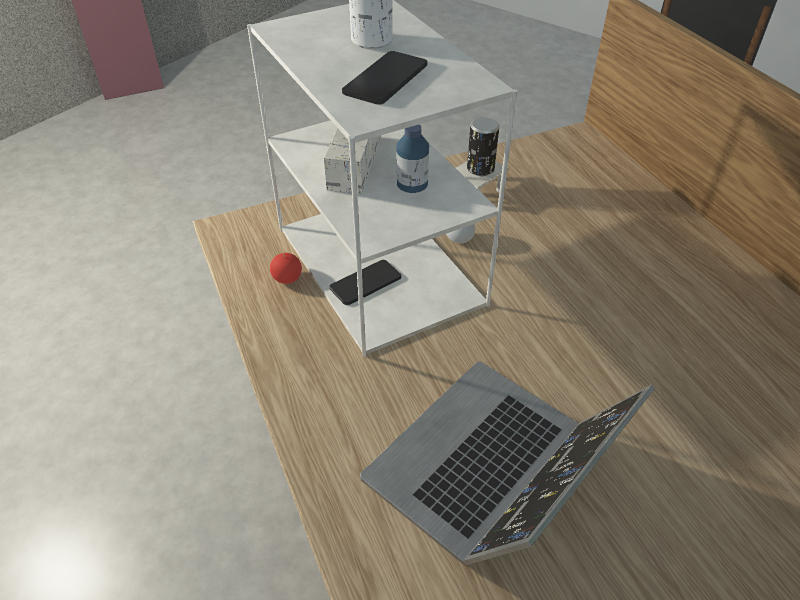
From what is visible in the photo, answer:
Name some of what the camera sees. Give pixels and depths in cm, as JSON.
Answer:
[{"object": "bottle", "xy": [412, 160], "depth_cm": 122.6}]

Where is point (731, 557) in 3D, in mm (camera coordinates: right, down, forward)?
(499, 387, 1036)

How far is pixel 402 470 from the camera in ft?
3.70

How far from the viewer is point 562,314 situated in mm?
1394

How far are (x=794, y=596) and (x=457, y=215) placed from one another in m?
0.78

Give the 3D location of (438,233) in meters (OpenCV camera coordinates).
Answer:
(0.067, -0.116, 1.199)

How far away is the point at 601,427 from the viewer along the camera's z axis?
104.0 cm

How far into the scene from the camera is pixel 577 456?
1006 millimetres

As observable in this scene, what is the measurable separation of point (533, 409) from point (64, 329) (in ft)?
6.62

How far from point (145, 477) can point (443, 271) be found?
49.64 inches

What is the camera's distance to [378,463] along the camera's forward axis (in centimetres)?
113.7

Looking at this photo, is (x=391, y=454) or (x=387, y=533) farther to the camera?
(x=391, y=454)

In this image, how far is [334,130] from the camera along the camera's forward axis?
1.43 meters

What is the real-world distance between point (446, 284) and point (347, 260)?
0.22m

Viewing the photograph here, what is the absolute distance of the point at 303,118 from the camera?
3.64m

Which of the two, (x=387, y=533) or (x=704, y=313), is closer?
(x=387, y=533)

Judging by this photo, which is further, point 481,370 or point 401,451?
point 481,370

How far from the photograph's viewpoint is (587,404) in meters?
1.24
